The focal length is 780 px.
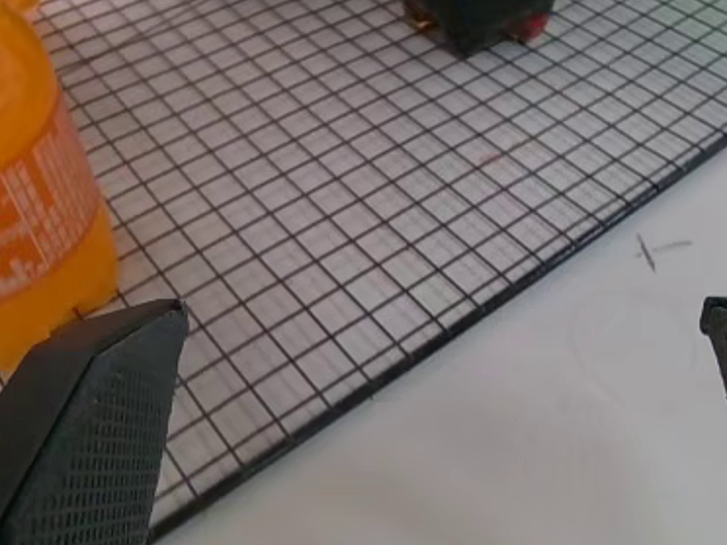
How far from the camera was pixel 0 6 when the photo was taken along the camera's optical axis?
0.531 feet

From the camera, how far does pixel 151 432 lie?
9.2cm

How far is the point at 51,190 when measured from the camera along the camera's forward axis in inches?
7.02

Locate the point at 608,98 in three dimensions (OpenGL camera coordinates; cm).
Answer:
(8.6, 6.1, -26.9)

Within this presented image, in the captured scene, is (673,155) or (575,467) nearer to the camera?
(575,467)

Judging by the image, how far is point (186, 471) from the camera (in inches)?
7.33

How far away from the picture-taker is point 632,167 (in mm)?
246

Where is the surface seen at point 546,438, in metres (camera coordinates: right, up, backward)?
(0.044, -0.040, -0.188)

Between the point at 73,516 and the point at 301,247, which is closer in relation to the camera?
the point at 73,516

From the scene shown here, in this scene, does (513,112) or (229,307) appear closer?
(229,307)

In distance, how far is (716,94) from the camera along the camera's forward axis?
0.878 feet

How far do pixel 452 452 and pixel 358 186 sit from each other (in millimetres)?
96

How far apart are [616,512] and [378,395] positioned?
6.3cm

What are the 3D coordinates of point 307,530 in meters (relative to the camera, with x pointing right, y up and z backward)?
(-0.013, -0.058, -0.176)

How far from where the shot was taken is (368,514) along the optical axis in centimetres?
17.8

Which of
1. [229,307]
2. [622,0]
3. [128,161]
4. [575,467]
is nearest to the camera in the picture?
[575,467]

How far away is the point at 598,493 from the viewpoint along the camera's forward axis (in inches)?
7.04

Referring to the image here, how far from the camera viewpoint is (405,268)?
8.83 inches

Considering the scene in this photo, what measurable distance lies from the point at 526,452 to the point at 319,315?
0.07m

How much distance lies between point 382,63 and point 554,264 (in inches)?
4.40

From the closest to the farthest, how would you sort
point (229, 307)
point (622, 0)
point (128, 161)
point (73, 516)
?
point (73, 516) → point (229, 307) → point (128, 161) → point (622, 0)

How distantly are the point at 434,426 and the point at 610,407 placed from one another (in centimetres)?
4.4

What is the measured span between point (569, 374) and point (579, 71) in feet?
0.43
